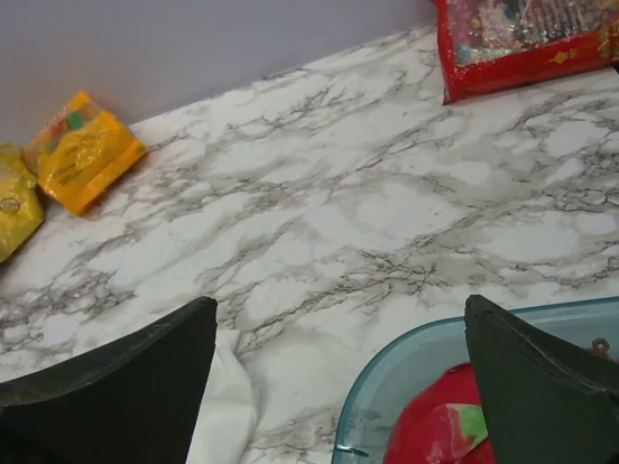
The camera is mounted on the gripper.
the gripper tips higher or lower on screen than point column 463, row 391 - Higher
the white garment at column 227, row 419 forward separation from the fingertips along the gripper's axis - 49 mm
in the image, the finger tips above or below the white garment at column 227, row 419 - Above
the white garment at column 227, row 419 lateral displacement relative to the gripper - Left by 104 mm
